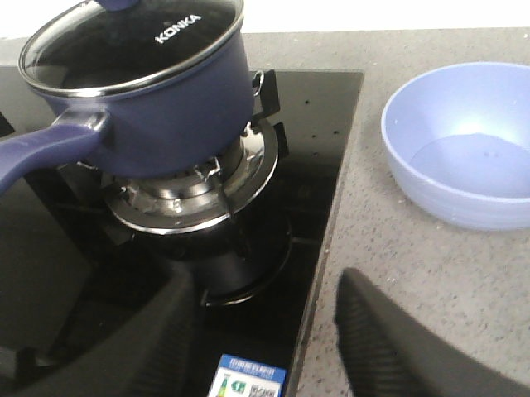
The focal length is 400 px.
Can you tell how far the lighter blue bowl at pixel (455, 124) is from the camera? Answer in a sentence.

I'd say 13.9 in.

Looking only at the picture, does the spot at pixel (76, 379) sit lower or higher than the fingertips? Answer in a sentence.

In the picture, the spot at pixel (76, 379) appears lower than the fingertips.

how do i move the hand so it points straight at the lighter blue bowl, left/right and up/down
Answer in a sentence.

Slide 6.5 in to the right and 0.0 in up.

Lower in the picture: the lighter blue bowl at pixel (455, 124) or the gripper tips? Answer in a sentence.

The gripper tips are lower in the picture.

